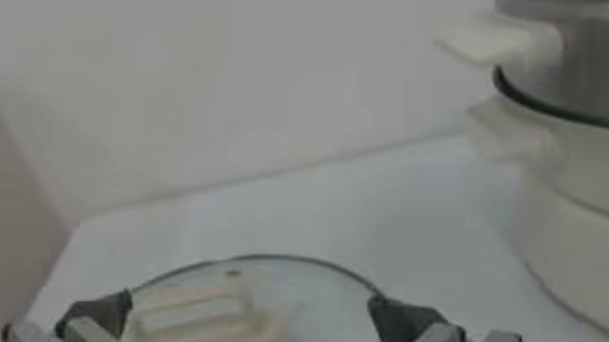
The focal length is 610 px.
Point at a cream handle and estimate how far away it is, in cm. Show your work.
Pixel: (495, 39)
Edges: (439, 35), (561, 44)
Apparent size = √((561 − 439)² + (44 − 35)²) = 122 px
True size ≈ 7.3 cm
Depth = focal length × true size / apparent size = 610 × 7.3 / 122 = 36.5 cm
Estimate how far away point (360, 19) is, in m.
0.667
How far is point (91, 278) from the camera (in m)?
0.606
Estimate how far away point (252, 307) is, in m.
0.418
